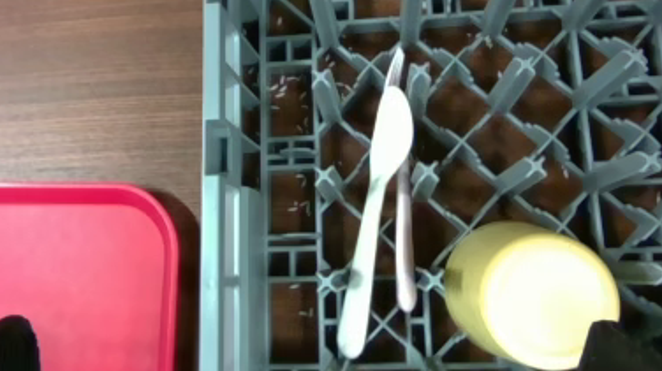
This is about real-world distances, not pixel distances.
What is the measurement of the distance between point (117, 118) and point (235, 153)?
0.140 meters

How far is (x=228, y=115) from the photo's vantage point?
0.310m

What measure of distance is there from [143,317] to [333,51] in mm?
217

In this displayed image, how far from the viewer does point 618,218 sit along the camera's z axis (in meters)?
0.347

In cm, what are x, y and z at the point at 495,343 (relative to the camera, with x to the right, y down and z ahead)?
(7.0, 6.7, 25.4)

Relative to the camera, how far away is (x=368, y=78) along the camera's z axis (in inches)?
14.51

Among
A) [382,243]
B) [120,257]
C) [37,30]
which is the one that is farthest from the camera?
[37,30]

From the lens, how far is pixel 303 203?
37.3 cm

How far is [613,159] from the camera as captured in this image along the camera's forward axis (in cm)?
35.2

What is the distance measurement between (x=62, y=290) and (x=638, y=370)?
1.253 ft

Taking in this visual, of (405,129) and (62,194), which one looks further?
(62,194)

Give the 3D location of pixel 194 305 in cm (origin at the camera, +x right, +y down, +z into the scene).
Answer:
(-8.9, 7.7, 37.7)

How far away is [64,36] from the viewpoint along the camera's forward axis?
1.367ft

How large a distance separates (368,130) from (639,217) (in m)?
0.166

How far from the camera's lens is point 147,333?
379 mm

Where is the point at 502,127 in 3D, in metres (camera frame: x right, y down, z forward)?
(0.110, -0.038, 0.369)

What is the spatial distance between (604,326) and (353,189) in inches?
10.86

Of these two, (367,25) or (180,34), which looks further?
(180,34)

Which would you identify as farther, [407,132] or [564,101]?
[564,101]

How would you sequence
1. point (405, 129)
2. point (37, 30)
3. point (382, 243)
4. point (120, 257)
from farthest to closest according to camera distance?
point (37, 30), point (120, 257), point (382, 243), point (405, 129)

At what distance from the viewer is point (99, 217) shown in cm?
39.2

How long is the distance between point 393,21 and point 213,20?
13.1cm

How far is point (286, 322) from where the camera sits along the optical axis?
36.8 centimetres
